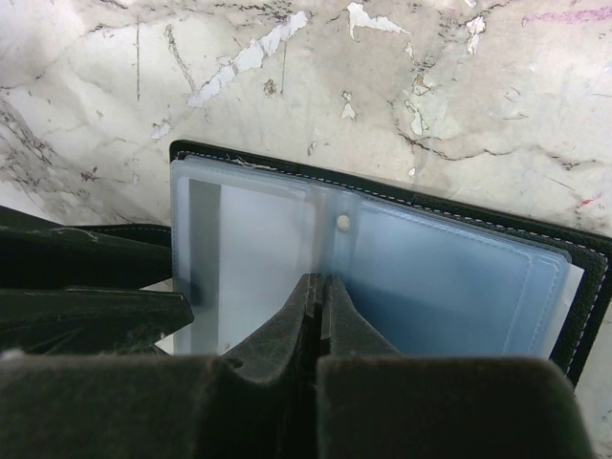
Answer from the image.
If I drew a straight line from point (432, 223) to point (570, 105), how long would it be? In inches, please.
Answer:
Approx. 1.9 inches.
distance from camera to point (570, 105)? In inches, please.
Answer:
Approx. 4.0 inches.
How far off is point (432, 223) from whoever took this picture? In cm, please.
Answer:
Approx. 12.3 centimetres.
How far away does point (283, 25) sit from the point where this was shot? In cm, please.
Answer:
Approx. 13.6 centimetres.
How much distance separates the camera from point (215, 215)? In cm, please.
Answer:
Approx. 16.0 centimetres.
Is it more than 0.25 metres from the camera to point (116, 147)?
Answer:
No.
